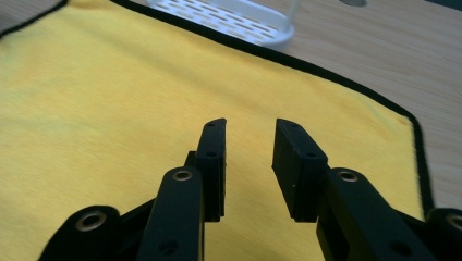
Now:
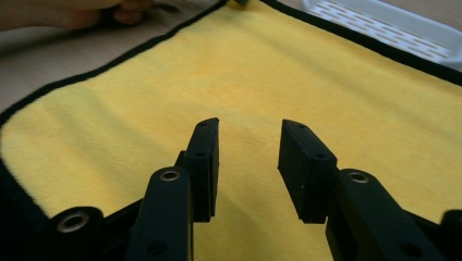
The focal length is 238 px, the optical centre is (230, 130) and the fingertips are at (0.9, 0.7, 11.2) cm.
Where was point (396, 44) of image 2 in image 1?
[233, 29]
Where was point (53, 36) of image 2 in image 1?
out of view
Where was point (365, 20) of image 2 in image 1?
[211, 9]
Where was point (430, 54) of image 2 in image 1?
[262, 37]
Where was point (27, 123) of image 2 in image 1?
out of view
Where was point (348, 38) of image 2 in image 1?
[188, 29]
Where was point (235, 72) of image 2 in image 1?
[66, 76]
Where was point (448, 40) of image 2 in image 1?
[277, 23]
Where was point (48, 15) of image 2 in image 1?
out of view
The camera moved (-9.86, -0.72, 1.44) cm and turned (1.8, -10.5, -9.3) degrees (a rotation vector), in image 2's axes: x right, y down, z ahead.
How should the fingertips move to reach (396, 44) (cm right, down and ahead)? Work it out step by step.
Match in image 1: (233, 29)
Lens distortion: small
With the camera's turn undone = (233, 29) rotated by (-1.8, 10.5, 9.3) degrees = (293, 41)
Shift in x = 293 - 396 = -103 px
Pixels from centre = 293 - 230 = 63 px
Depth = (focal length * move right - pixels from centre * move ahead) / shift = (238 * (-9.86) - 63 * 1.44) / (-103) = (-2346.68 - 90.72) / (-103) = -2437.4 / (-103) = 23.7 cm
Right of the camera ~ 16.7 cm
Down from the camera ~ -8.7 cm
From the fingertips = (right, down, depth) - fingertips = (16.7, -8.7, 23.7) - (0.9, 0.7, 11.2) = (15.8, -9.4, 12.5) cm
Is that point where the fingertips would close? no
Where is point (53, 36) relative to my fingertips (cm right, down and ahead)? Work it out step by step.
Match in image 1: out of view, so can't triangulate
Depth by eye ~ 22.3 cm
Right of the camera ~ -16.8 cm
Down from the camera ~ -8.9 cm
From the fingertips = (right, down, depth) - fingertips = (-16.8, -8.9, 22.3) - (0.9, 0.7, 11.2) = (-17.7, -9.6, 11.1) cm
Is that point where the fingertips would close? no
